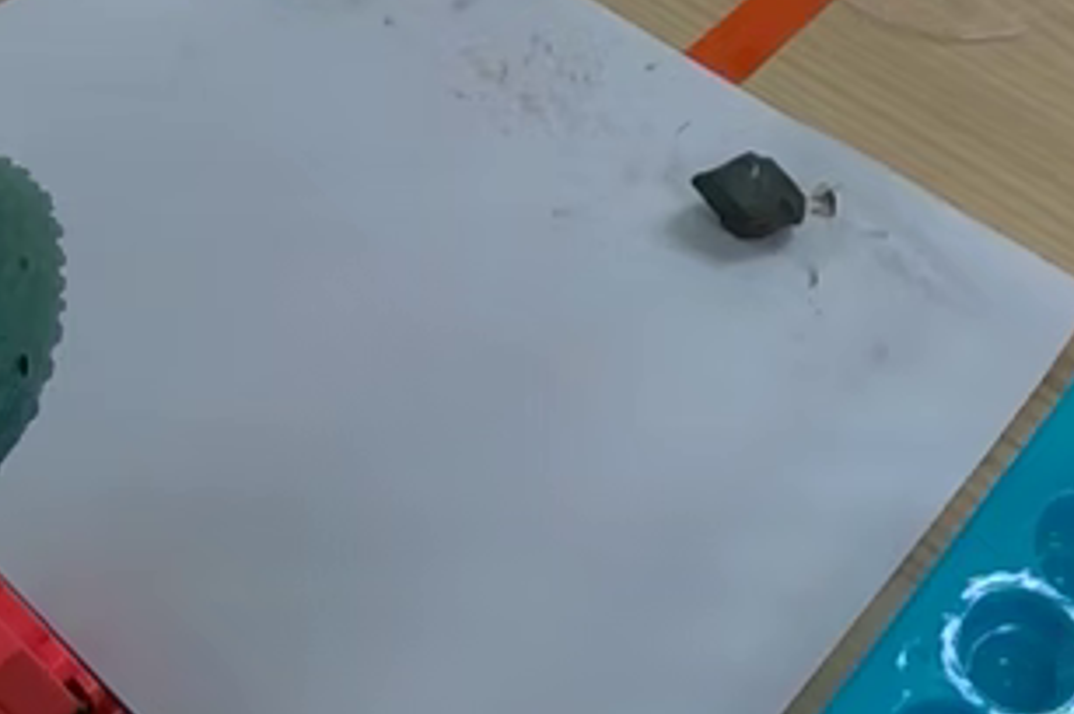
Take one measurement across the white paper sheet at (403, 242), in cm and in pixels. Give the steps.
Actual size ≈ 21.1 cm
Opposite edges: (83, 652), (590, 4)
Size in pixels = √((590 − 83)² + (652 − 4)²) = 823 px
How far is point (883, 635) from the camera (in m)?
0.263
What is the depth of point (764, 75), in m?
0.387
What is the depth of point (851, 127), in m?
0.376
